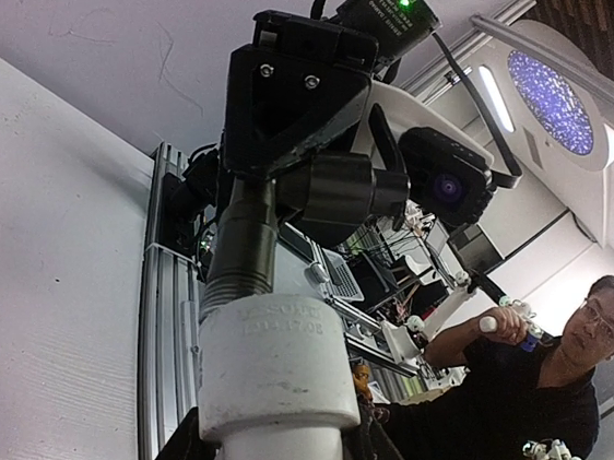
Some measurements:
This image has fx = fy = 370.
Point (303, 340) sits 0.075 m from the camera.
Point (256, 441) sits 0.063 m from the camera.
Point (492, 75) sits 3.933 m from the camera.
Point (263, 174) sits 0.124 m from the camera.
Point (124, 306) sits 0.448 m from the camera.
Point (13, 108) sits 0.453 m from the camera.
